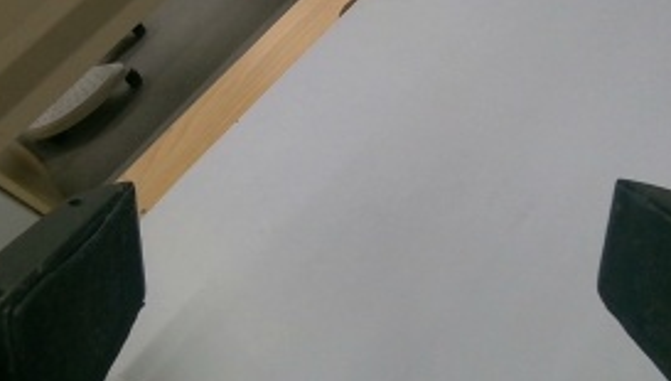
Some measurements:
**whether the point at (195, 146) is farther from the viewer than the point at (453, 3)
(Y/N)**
Y

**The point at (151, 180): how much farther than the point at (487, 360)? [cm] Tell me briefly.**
21 cm, approximately.

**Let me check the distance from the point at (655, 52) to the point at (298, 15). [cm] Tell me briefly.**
It comes to 30 cm.

